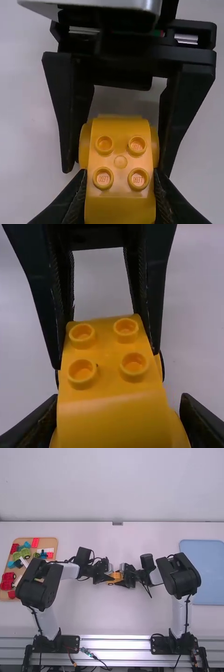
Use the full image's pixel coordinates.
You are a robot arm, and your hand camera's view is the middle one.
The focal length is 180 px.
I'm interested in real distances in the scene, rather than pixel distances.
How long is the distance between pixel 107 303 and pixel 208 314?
0.094 meters

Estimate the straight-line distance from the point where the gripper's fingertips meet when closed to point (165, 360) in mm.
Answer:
53

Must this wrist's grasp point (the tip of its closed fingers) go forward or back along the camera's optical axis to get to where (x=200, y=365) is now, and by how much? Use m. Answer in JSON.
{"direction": "forward", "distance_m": 0.032}

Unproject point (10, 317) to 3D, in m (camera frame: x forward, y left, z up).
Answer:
(0.174, 0.094, 0.017)

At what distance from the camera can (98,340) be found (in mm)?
79

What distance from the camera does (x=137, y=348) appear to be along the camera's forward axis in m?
0.074

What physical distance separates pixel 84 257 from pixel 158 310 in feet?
0.674

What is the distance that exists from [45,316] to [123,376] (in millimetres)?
38

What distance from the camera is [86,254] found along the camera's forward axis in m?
0.254

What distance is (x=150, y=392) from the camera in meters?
0.061

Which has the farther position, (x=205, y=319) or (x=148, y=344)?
(x=205, y=319)

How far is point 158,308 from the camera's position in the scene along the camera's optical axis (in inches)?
2.98

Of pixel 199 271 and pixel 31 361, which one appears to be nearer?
pixel 31 361

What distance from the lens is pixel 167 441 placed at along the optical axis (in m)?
0.059

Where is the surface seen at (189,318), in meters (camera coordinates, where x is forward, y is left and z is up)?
(0.158, -0.068, 0.015)

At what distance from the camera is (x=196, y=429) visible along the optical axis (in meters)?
0.073

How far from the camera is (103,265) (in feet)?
0.759

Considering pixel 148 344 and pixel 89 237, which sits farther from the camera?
pixel 89 237

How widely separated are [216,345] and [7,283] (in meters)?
0.227

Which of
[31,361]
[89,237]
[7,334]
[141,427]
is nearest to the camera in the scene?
[141,427]

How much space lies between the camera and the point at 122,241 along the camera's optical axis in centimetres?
11.5

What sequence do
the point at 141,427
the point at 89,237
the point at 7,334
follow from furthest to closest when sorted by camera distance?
the point at 7,334 > the point at 89,237 > the point at 141,427

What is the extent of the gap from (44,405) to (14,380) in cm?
6.2

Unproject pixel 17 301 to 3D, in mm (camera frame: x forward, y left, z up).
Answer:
(191, 96, 35)

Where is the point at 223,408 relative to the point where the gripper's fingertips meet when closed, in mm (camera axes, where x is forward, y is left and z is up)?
(11, -61, -8)

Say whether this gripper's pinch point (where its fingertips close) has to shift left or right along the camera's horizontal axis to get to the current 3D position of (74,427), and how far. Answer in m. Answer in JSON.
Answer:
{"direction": "left", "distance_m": 0.018}

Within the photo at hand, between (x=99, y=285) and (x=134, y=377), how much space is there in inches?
6.11
